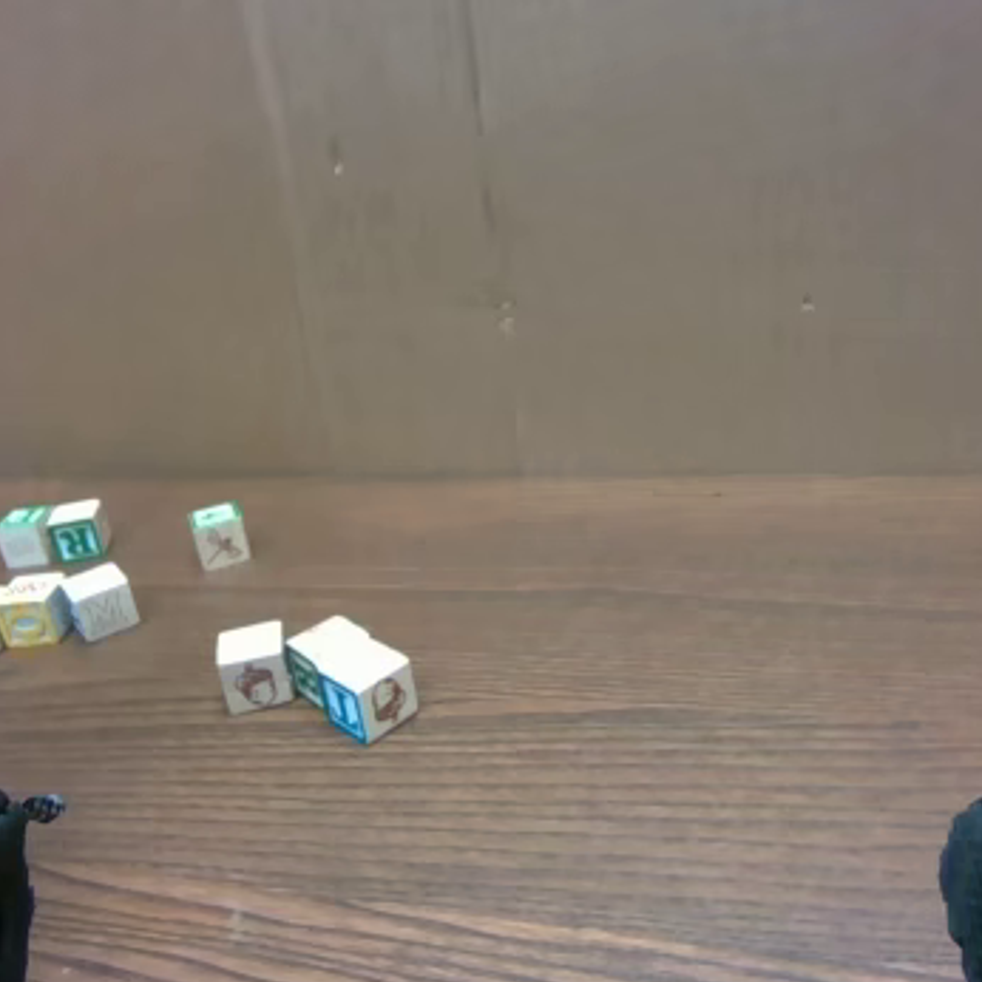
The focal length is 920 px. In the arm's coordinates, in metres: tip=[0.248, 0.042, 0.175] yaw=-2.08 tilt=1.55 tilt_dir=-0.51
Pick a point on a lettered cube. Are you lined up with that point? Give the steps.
Lettered cube: at (248, 651)
Where the gripper would land, going straight down: below the image
Offset right in the image ≈ -0.142 m
Offset up in the image ≈ 0.289 m
Image right, in the arm's axes = (cos(yaw), sin(yaw)) = (cos(-2.08), sin(-2.08)) = (-0.487, -0.873)
Image up, in the arm's axes = (-sin(yaw), cos(yaw)) = (0.873, -0.487)
Move = offset right × image right + offset up × image up = -0.142 × (-0.487, -0.873) + 0.289 × (0.873, -0.487) = (0.321, -0.017) m
New position = tip + move = (0.248, 0.042) + (0.321, -0.017) = (0.569, 0.025) m
Length of the move = √(0.321² + (-0.017)²) = 0.321 m
Lined up (within 0.02 m)? 0.321 ≥ 0.02, so no
